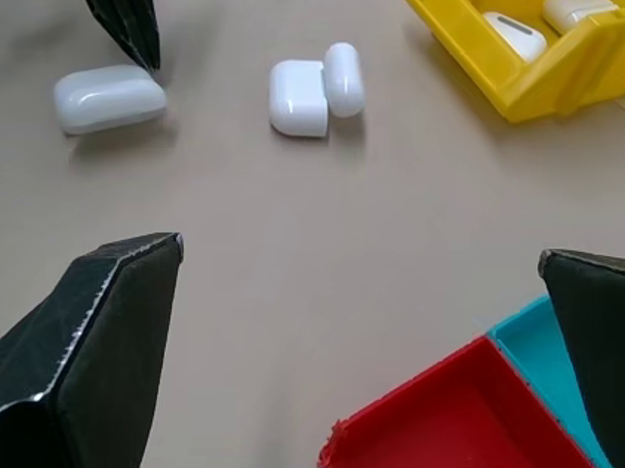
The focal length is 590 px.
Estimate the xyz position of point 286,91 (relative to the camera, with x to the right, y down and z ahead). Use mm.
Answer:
(-13, -75, 306)

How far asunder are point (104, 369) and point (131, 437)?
1.3 cm

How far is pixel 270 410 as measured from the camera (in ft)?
0.728

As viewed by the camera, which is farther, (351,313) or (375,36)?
(375,36)

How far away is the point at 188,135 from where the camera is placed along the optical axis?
0.996 ft

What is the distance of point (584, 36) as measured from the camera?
11.29 inches

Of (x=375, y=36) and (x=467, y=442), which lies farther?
(x=375, y=36)

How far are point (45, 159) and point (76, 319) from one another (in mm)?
245

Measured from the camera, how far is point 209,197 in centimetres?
28.2

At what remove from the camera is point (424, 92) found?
345mm

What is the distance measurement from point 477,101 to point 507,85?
36mm

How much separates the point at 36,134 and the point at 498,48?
0.246 m

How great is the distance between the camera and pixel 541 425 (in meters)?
0.204

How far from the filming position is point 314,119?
30.2 centimetres

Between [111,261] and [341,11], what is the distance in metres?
0.345

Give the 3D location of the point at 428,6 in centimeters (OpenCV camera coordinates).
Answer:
(7.0, -13.7, 34.6)

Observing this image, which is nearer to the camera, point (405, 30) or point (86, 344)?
point (86, 344)

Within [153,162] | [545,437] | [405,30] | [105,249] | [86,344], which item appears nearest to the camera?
[86,344]

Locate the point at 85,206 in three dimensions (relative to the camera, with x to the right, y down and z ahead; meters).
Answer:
(-0.104, -0.013, 0.270)

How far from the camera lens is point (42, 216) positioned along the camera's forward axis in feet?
0.868

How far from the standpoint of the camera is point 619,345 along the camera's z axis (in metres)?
0.077

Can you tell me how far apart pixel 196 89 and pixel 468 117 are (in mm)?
156

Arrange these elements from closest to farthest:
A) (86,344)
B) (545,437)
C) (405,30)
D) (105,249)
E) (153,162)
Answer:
(86,344), (105,249), (545,437), (153,162), (405,30)
